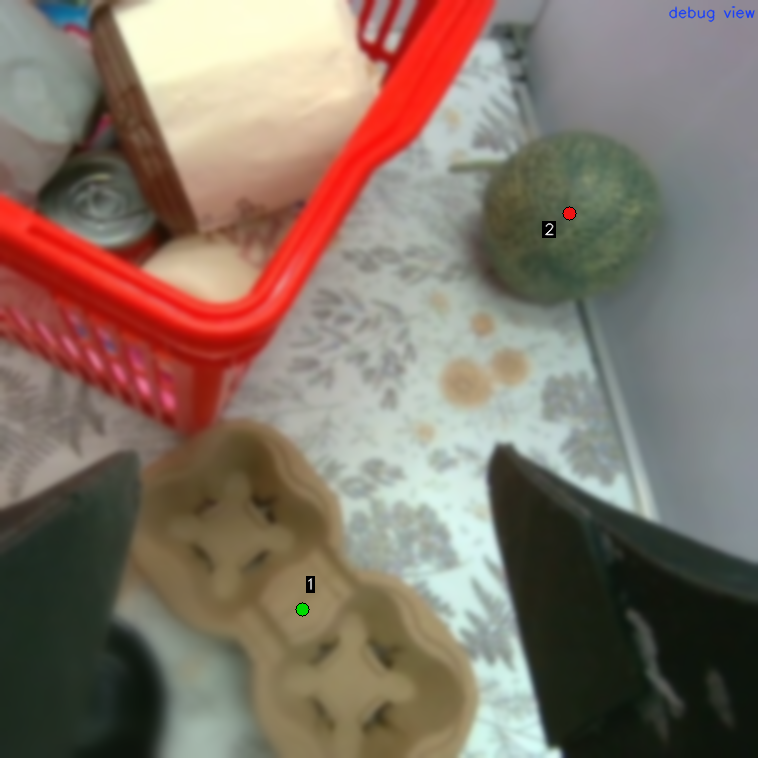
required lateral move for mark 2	right
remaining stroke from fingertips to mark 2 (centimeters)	26.2
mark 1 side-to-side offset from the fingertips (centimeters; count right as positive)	-0.8
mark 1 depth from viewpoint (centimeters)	31.8
